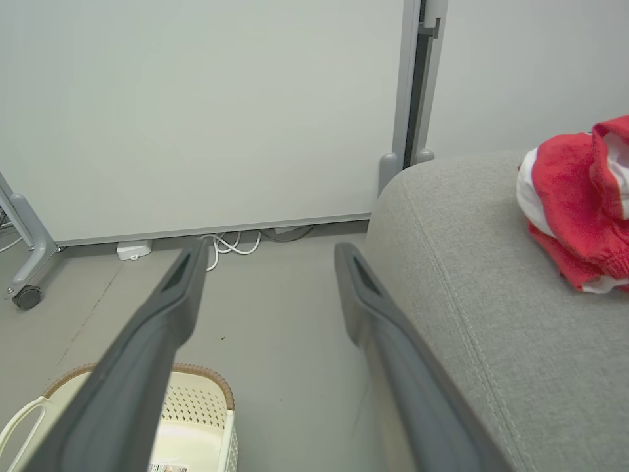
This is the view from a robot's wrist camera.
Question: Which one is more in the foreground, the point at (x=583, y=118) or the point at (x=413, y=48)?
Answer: The point at (x=413, y=48).

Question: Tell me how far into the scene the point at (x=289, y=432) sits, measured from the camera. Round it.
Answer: 51 cm.

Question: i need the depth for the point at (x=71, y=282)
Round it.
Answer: 79 cm.

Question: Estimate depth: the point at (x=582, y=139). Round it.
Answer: 27 cm.

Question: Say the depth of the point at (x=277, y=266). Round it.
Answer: 81 cm.

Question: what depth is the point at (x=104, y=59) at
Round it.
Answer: 57 cm.

